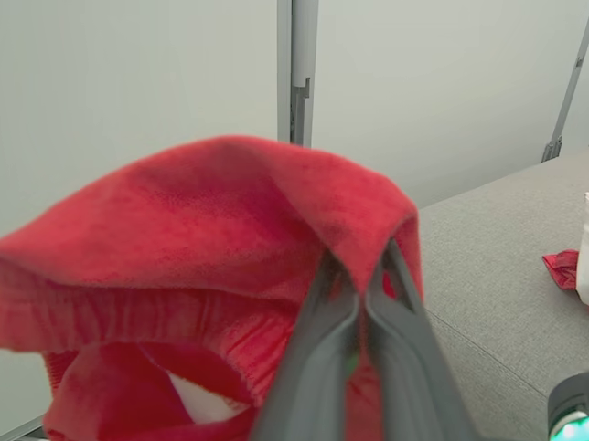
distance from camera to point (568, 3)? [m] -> 1.083 metres
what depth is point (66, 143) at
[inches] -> 22.4 inches
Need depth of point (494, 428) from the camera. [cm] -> 40.8 centimetres
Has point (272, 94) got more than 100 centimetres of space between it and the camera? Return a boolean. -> false
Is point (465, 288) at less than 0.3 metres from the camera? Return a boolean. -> false
